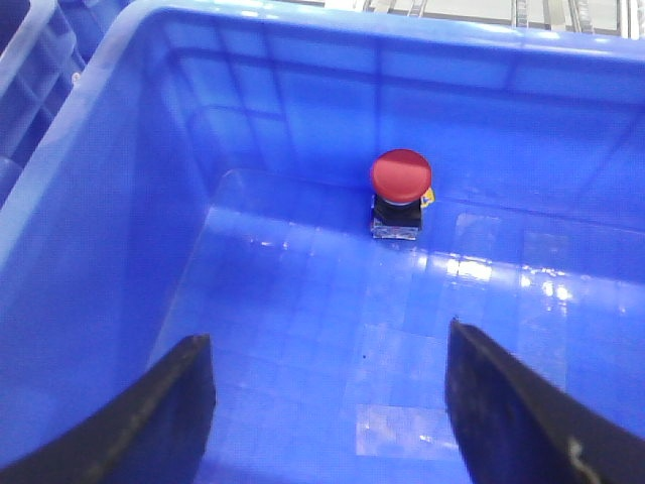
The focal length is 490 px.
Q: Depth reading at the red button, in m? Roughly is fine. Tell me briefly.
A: Somewhere near 0.30 m.
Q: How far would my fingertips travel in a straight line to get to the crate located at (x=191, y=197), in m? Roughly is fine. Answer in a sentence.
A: That's about 0.27 m.
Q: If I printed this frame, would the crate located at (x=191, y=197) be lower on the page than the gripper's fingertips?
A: No.
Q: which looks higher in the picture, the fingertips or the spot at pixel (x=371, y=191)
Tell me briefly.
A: In the picture, the spot at pixel (x=371, y=191) appears higher than the fingertips.
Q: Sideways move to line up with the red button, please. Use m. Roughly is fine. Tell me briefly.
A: Roughly 0.05 m to the right for the red button.
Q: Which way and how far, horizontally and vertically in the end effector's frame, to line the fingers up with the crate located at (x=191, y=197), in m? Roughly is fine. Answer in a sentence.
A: The sideways and vertical offset from the gripper's axis to the crate located at (x=191, y=197) is 0.10 m to the left and 0.03 m down.
